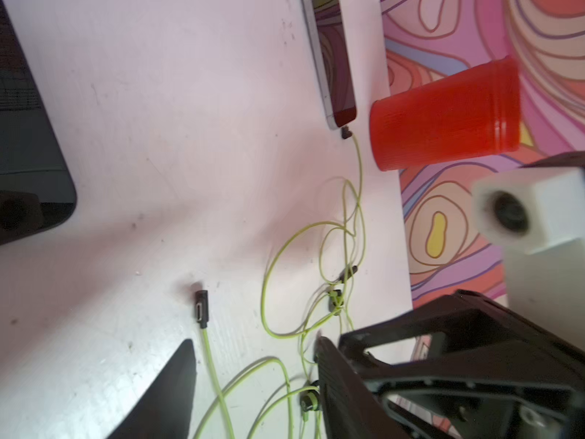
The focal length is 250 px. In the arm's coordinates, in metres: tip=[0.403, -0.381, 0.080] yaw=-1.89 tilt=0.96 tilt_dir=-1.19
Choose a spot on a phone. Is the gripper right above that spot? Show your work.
Phone: at (324, 15)
Where the gripper would land: (174, 319)
Error right in the image ~ 0.150 m
Error up in the image ~ 0.256 m
Image right, in the arm's axes = (cos(yaw), sin(yaw)) = (cos(-1.89), sin(-1.89)) = (-0.314, -0.949)
Image up, in the arm's axes = (-sin(yaw), cos(yaw)) = (0.949, -0.314)
Move = error right * image right + error up * image up = 0.150 * (-0.314, -0.949) + 0.256 * (0.949, -0.314) = (0.196, -0.223) m
Goal = tip + move = (0.403, -0.381) + (0.196, -0.223) = (0.599, -0.604) m
Distance to move = sqrt(0.196**2 + (-0.223)**2) = 0.297 m
Lined up (within 0.02 m)? 0.297 >= 0.02, so no
